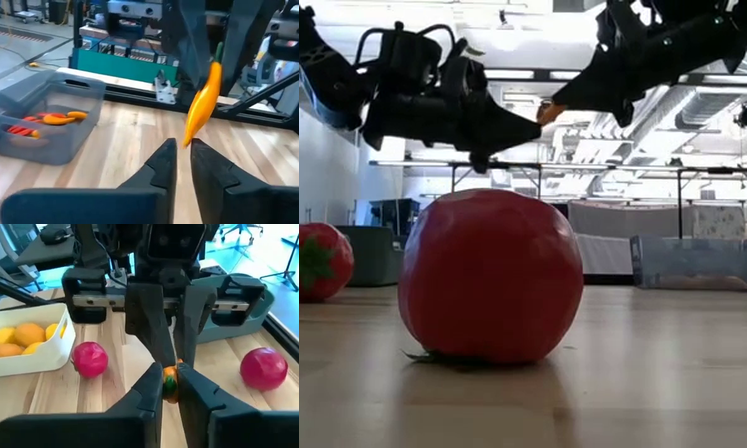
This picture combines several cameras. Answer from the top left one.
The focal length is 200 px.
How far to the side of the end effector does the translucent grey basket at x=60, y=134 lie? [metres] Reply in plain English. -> For the fingers to line up with the translucent grey basket at x=60, y=134, the hand should shift 0.171 metres left.
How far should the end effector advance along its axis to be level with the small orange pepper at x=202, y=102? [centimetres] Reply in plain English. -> The approach-axis offset between the TCP and the small orange pepper at x=202, y=102 is 0.6 centimetres.
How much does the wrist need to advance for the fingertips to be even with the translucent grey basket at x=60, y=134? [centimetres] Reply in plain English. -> In the gripper's forward direction, the gap from the tips to the translucent grey basket at x=60, y=134 measures 17.5 centimetres.
